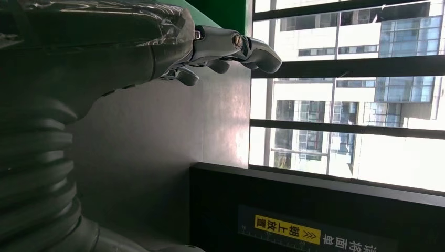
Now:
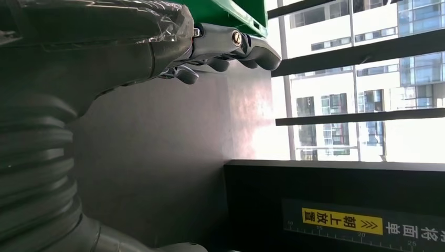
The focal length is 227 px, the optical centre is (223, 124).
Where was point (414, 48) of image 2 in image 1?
[390, 70]
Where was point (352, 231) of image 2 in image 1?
[295, 239]
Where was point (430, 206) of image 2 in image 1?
[359, 223]
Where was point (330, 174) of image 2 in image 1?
[283, 187]
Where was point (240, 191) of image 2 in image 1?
[203, 193]
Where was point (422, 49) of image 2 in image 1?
[397, 69]
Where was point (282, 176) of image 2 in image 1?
[242, 183]
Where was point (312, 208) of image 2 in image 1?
[264, 215]
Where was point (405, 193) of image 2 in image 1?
[342, 211]
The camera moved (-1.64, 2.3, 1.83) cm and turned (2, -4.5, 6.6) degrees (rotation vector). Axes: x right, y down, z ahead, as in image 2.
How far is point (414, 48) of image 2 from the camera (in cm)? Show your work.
Same point in image 1: (390, 70)
Lens distortion: small
With the camera's turn undone = (390, 70) rotated by (-2, 4.5, -6.6) degrees = (410, 54)
Disparity in y = 54 - 48 = 6 px, too small to triangulate
Depth ≈ 161.5 cm
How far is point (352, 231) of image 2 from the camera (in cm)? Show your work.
Same point in image 1: (295, 239)
Lens distortion: small
With the camera's turn undone = (295, 239) rotated by (-2, 4.5, -6.6) degrees = (331, 242)
Disparity in x = 331 - 352 = -21 px
Pixels from centre = 331 - 223 = 108 px
Depth = (focal length · move right - pixels from centre · move ahead) / disparity = (227 · (-1.64) - 108 · 1.83) / (-21) = (-372.28 - 197.64) / (-21) = -569.92 / (-21) = 27.1 cm
